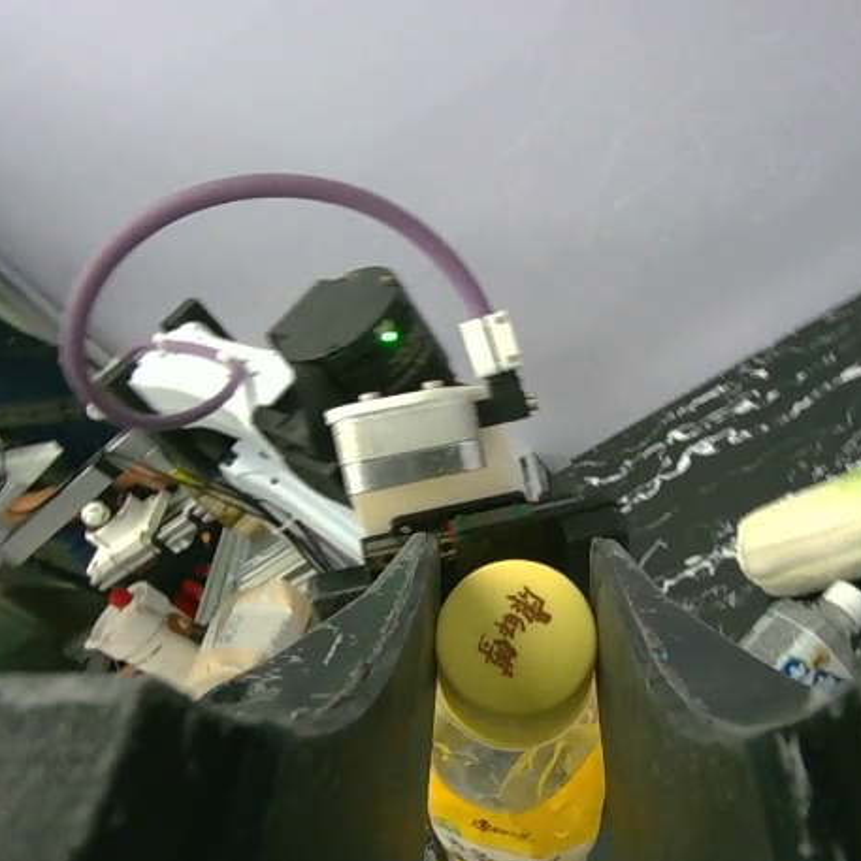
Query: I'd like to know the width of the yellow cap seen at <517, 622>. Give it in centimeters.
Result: 2.6 centimeters
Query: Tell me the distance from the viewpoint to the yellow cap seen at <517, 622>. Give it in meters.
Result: 0.125 meters
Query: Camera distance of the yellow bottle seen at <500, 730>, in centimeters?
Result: 12.1 centimeters
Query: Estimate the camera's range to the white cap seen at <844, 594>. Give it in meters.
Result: 0.500 meters
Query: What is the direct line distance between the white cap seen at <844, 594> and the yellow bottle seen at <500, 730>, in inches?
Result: 17.3 inches
